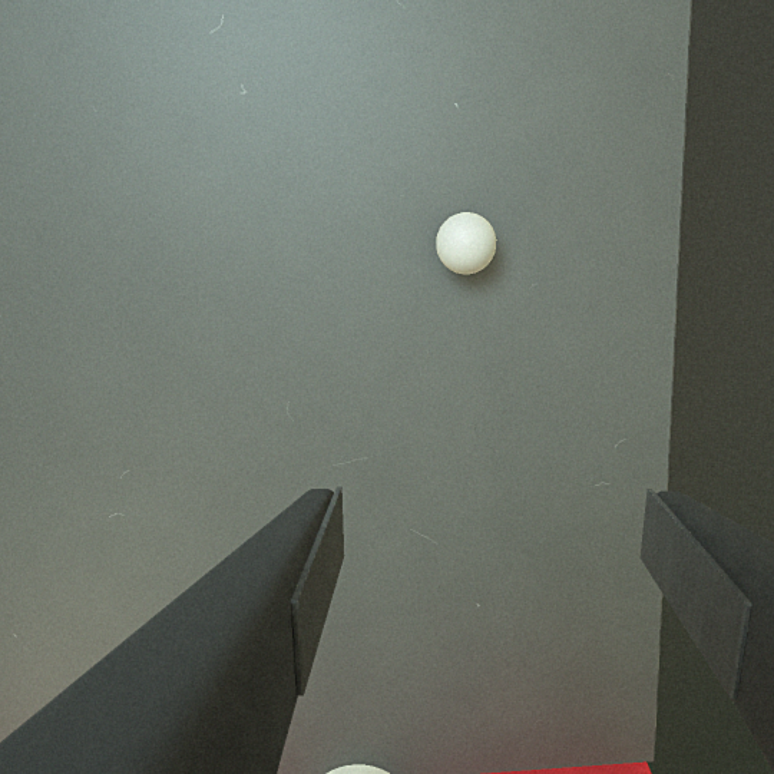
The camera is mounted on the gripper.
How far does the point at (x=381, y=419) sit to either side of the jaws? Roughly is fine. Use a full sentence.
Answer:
The left-right offset of the point at (x=381, y=419) with respect to the end effector is 5 centimeters left.
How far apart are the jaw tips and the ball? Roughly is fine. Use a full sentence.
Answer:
The distance from the fingertips to the ball is 29 centimeters.
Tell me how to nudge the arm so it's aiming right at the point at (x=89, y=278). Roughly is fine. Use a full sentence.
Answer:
The planar move that aligns the end effector with the point at (x=89, y=278) is 25 centimeters left and 2 centimeters up.
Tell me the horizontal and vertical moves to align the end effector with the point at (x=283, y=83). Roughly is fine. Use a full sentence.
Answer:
The horizontal and vertical correction to target the point at (x=283, y=83) is 11 centimeters left and 14 centimeters up.
